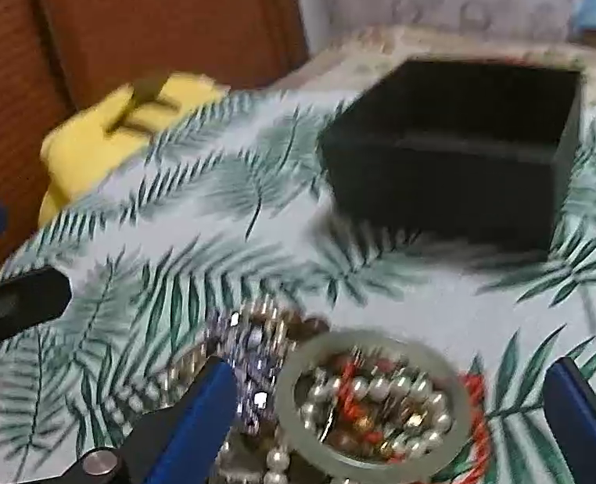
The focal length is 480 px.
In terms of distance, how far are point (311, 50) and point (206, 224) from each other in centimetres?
233.5

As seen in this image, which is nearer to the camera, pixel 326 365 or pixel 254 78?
pixel 326 365

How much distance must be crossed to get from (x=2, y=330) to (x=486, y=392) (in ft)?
0.573

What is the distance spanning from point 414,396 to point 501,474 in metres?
0.044

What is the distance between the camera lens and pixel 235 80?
129.9cm

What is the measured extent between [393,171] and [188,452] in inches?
7.22

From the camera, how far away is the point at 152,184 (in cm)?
40.0

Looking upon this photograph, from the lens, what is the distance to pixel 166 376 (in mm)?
226

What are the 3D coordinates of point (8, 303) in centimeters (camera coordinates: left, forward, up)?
(9.4, 13.3, -1.9)

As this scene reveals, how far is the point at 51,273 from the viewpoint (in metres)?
0.146

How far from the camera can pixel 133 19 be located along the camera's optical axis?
3.173ft

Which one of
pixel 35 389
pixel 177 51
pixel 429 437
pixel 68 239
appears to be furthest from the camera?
pixel 177 51

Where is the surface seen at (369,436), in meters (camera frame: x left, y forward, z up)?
(-0.023, 0.157, -0.068)

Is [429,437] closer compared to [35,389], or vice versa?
[429,437]

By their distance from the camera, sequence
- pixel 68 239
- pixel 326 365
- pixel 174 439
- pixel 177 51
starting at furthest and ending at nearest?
pixel 177 51 → pixel 68 239 → pixel 326 365 → pixel 174 439

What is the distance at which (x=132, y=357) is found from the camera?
0.798 feet

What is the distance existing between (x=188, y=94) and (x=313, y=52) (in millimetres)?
1829

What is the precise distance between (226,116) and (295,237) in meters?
0.237

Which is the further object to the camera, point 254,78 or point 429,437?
point 254,78

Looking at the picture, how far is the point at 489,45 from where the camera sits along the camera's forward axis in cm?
127.6

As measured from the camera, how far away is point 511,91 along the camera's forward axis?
288 millimetres

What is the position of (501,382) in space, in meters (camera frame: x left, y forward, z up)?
(-0.079, 0.174, -0.057)

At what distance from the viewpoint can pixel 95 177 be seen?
0.640 m
